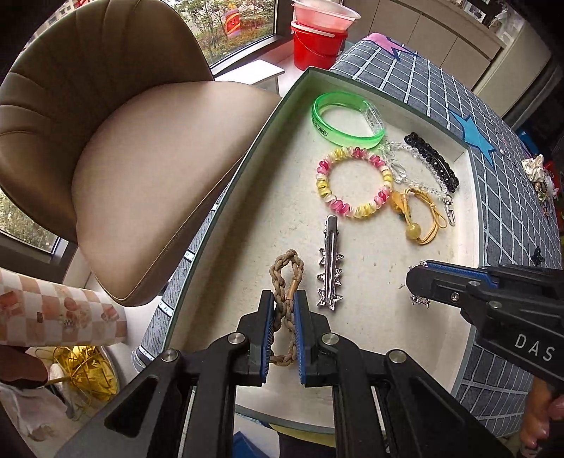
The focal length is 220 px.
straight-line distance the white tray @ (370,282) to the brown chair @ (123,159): 45 cm
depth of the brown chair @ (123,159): 31 cm
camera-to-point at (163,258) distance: 28 cm
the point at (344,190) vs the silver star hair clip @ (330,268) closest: the silver star hair clip @ (330,268)
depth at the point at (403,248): 16 cm
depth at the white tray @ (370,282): 15 cm
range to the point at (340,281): 15 cm
